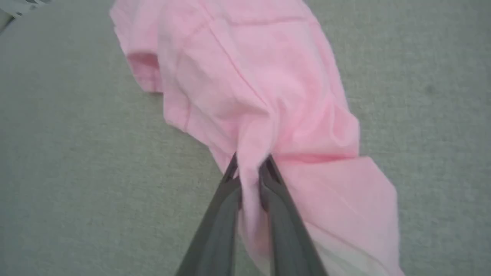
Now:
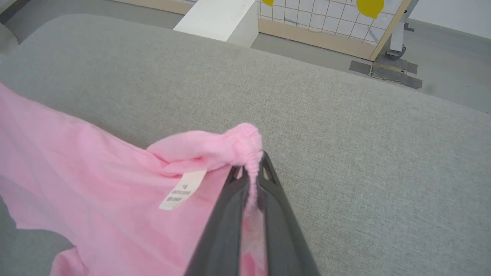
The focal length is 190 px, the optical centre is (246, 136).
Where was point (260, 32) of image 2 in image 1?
out of view
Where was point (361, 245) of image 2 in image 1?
[352, 22]
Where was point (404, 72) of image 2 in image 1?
out of view
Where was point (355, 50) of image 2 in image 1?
out of view
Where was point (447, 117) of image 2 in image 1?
out of view
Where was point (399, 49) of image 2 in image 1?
out of view
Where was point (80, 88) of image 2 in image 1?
[42, 42]
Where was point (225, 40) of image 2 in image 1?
out of view
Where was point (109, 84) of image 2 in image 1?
[66, 25]
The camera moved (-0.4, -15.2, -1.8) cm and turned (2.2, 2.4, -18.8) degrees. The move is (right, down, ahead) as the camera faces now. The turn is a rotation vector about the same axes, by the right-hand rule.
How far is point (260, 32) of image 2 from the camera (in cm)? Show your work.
Same point in image 1: out of view, so can't triangulate
Depth by eye ≈ 80.2 cm
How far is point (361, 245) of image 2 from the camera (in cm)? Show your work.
Same point in image 1: (352, 22)
Lens distortion: small
Corrected for the turn = (352, 22) rotated by (-2.2, -2.4, 18.8) degrees = (368, 71)
Parallax in y = 71 − 245 = -174 px
Pixels from centre = 71 − 136 = -65 px
Depth = (focal length × move down − pixels from centre × move ahead) ÷ parallax = (190 × (-15.2) − (-65) × (-1.8)) ÷ (-174) = (-2888 − 117) ÷ (-174) = -3005 ÷ (-174) = 17.3 cm
